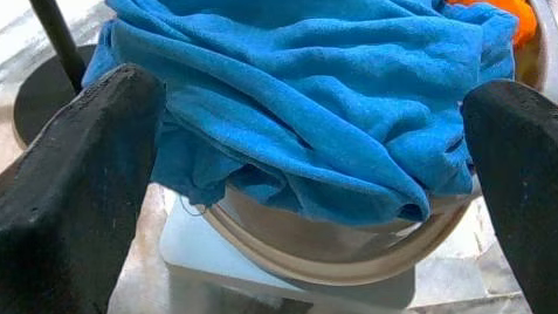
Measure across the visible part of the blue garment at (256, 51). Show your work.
Real size ≈ 25.1 cm
Edges: (99, 36), (513, 76)
Size in pixels = √((513 - 99)² + (76 - 36)²) = 416 px
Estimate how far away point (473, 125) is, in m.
0.102
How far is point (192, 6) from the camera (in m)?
0.272
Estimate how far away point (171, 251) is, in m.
0.555
